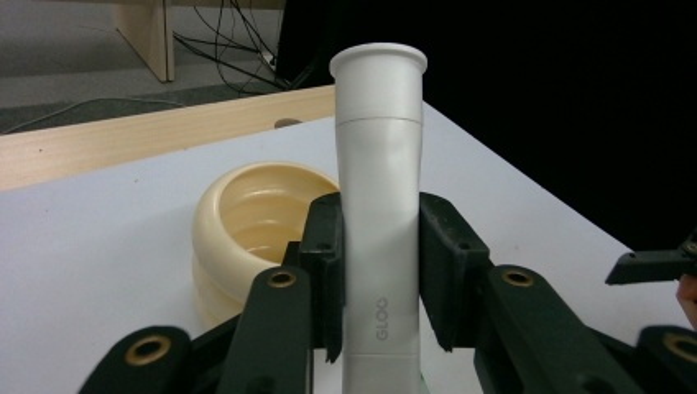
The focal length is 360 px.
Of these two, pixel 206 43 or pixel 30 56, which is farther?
pixel 206 43

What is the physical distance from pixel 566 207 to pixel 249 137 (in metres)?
0.425

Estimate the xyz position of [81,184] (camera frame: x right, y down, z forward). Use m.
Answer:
(-0.222, -0.011, 0.295)

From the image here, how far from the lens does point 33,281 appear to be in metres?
0.231

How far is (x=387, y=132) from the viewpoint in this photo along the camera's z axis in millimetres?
79

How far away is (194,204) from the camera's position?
1.030 feet

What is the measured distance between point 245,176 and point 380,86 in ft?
0.518

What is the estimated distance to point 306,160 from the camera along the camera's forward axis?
1.327 ft

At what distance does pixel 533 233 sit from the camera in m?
0.423

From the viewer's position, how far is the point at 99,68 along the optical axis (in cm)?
155.4

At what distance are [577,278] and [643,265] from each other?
0.657 ft

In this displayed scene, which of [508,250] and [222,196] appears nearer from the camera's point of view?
[222,196]

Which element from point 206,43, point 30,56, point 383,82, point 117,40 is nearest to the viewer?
point 383,82

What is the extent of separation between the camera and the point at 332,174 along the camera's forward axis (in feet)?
1.318

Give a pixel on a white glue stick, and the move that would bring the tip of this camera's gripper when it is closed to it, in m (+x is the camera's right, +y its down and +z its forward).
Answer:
(380, 197), offset (-0.003, -0.007, -0.035)

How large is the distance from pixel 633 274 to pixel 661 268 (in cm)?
1.5

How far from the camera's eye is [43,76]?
141.4 centimetres

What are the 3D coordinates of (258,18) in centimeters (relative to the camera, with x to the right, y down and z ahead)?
(-46.5, -92.8, 184.2)
